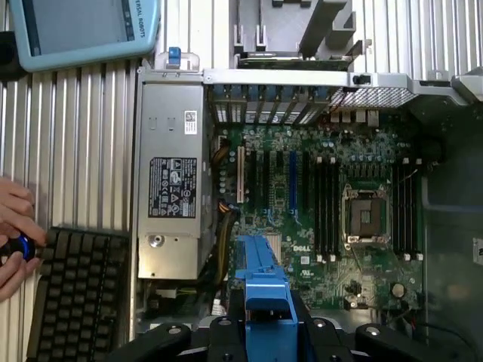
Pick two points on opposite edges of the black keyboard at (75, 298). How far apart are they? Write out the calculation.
Actual span ≈ 12.5 cm
Edges: (36, 293), (121, 306)
Span in the image = sqrt((121 - 36)^2 + (306 - 293)^2) = 86 px
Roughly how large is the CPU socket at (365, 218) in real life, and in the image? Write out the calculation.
Actual span ≈ 8.6 cm
Edges: (364, 189), (366, 244)
Span in the image = sqrt((366 - 364)^2 + (244 - 189)^2) = 55 px
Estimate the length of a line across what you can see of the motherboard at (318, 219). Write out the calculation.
Actual span ≈ 28.9 cm
Edges: (317, 124), (320, 308)
Span in the image = sqrt((320 - 317)^2 + (308 - 124)^2) = 184 px
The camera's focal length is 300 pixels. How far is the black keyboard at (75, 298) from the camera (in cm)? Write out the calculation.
Depth = focal length * actual span / span in the image = 300 * 12.5 / 86 = 43.6 cm
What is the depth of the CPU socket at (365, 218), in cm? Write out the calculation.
Depth = focal length * actual span / span in the image = 300 * 8.6 / 55 = 46.9 cm
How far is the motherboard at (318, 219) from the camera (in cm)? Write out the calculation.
Depth = focal length * actual span / span in the image = 300 * 28.9 / 184 = 47.1 cm
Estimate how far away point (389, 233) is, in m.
0.464
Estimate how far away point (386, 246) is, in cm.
45.8
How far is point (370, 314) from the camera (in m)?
0.466
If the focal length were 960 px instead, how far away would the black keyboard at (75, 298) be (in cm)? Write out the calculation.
Depth = focal length * actual span / span in the image = 960 * 12.5 / 86 = 139.5 cm
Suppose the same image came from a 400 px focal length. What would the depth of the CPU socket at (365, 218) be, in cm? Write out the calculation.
Depth = focal length * actual span / span in the image = 400 * 8.6 / 55 = 62.5 cm
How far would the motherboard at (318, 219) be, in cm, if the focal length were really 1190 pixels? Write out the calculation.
Depth = focal length * actual span / span in the image = 1190 * 28.9 / 184 = 186.9 cm
